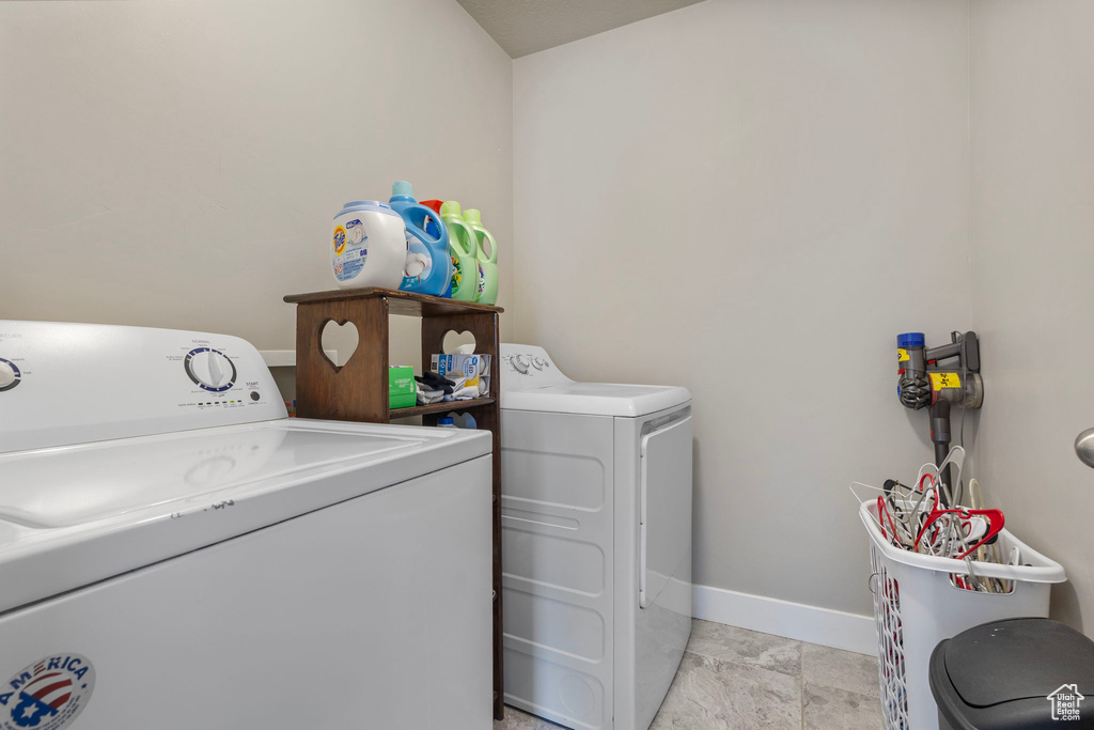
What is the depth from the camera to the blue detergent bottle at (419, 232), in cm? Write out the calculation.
Edge pixels: (411, 184), (424, 294)
Actual size across the view ≈ 26.0 cm
Size in the image = √((424 − 411)² + (294 − 184)²) = 111 px
Focal length ≈ 520 px
Distance = focal length × actual size / size in the image = 520 × 26.0 / 111 = 121.8 cm
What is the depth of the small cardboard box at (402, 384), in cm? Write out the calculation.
Edge pixels: (402, 365), (402, 408)
Actual size across the view ≈ 9.2 cm
Size in the image = 408 − 365 = 43 px
Distance = focal length × actual size / size in the image = 520 × 9.2 / 43 = 111.3 cm
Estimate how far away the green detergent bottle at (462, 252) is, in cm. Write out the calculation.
Edge pixels: (455, 201), (468, 301)
Actual size across the view ≈ 26.2 cm
Size in the image = √((468 − 455)² + (301 − 201)²) = 101 px
Distance = focal length × actual size / size in the image = 520 × 26.2 / 101 = 134.9 cm
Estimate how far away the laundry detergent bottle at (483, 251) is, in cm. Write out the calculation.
Edge pixels: (476, 208), (490, 305)
Actual size across the view ≈ 27.0 cm
Size in the image = √((490 − 476)² + (305 − 208)²) = 98 px
Distance = focal length × actual size / size in the image = 520 × 27.0 / 98 = 143.3 cm
